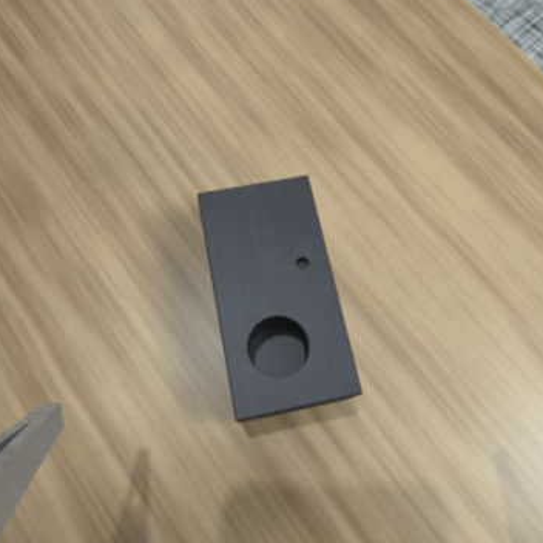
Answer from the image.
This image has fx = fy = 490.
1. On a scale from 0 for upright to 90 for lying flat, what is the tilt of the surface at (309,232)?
90 deg.
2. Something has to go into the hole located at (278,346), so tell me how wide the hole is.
2 cm.
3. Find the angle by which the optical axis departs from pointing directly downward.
18 deg.
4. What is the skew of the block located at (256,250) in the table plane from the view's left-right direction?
79 deg.
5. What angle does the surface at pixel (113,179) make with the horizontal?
0 deg.
